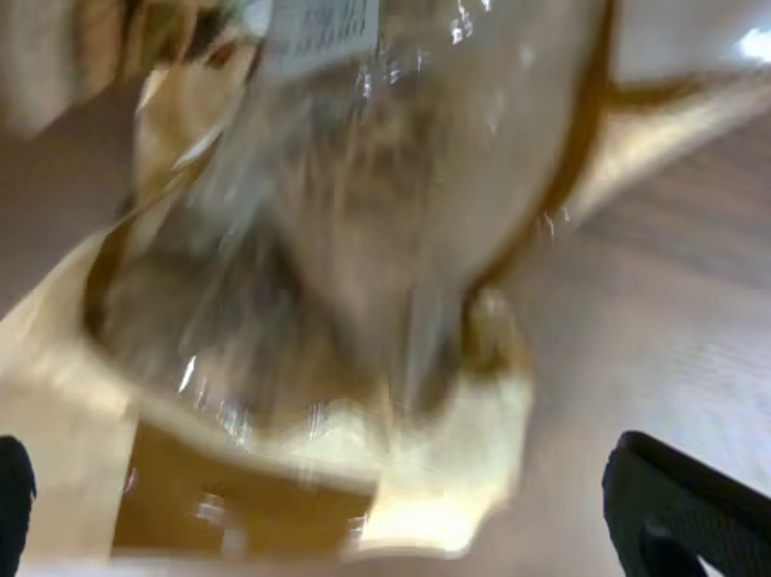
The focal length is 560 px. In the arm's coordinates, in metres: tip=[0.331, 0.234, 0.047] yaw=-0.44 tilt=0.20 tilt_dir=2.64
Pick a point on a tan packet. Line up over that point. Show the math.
Tan packet: at (352, 269)
Going straight down, the gripper lands at: (370, 327)
Offset right in the image: about -0.005 m
Offset up in the image: about 0.015 m
Image right, in the arm's axes = (cos(yaw), sin(yaw)) = (cos(-0.44), sin(-0.44)) = (0.905, -0.426)
Image up, in the arm's axes = (-sin(yaw), cos(yaw)) = (0.426, 0.905)
Move = offset right * image right + offset up * image up = -0.005 * (0.905, -0.426) + 0.015 * (0.426, 0.905) = (0.002, 0.016) m
Target = tip + move = (0.331, 0.234) + (0.002, 0.016) = (0.333, 0.250) m
Distance to move = sqrt(0.002^2 + 0.016^2) = 0.016 m
Lined up already (within 0.02 m)? 0.016 < 0.02, so yes
